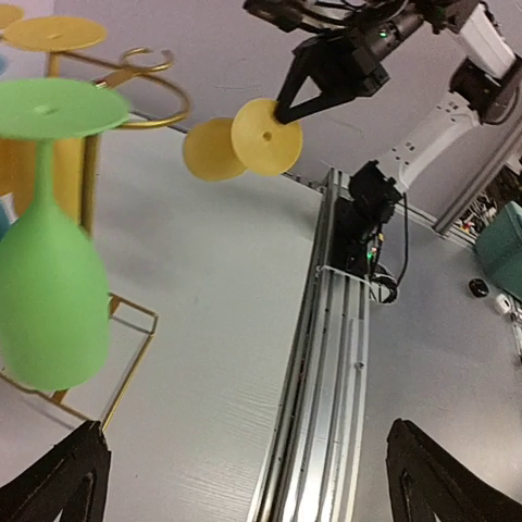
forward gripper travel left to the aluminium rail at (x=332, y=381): 30 centimetres.
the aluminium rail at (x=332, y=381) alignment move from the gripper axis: 11 centimetres right, then 27 centimetres down.
